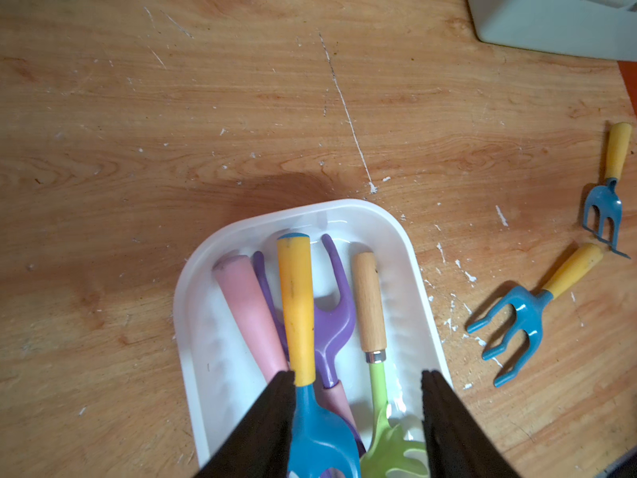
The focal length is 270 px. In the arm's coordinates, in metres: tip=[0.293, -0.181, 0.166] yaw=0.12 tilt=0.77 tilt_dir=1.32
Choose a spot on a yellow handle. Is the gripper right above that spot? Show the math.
Yellow handle: at (293, 244)
Spot straight below the gripper: (305, 340)
Error right in the picture ≈ -0.013 m
Error up in the picture ≈ 0.065 m
Picture right, in the arm's axes = (cos(yaw), sin(yaw)) = (cos(0.12), sin(0.12)) = (0.993, 0.120)
Picture up, in the arm's axes = (-sin(yaw), cos(yaw)) = (-0.120, 0.993)
Move = error right · picture right + error up · picture up = -0.013 · (0.993, 0.120) + 0.065 · (-0.120, 0.993) = (-0.021, 0.063) m
Goal = tip + move = (0.293, -0.181) + (-0.021, 0.063) = (0.272, -0.118) m
Length of the move = √((-0.021)² + 0.063²) = 0.066 m
Lined up (within 0.02 m)? 0.066 ≥ 0.02, so no
